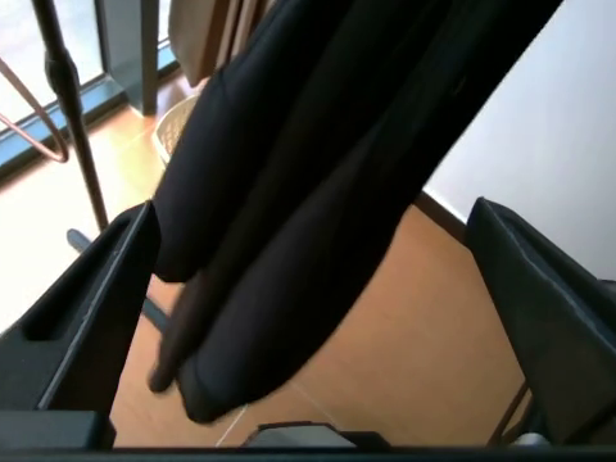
How long would a straight line from the surface at x=596, y=229 to the surface at x=128, y=166 be in feet? 4.5
How long would a straight line from the surface at x=177, y=36 to the surface at x=116, y=72 be in feet? 0.8
How long would a straight line from the surface at x=470, y=270 to the surface at x=537, y=164 be in feet? 1.5
Quick one: depth of the surface at x=470, y=270 in feet? 4.9
Compute the depth of the surface at x=163, y=406 in camera coordinates. In feet, please. 3.4
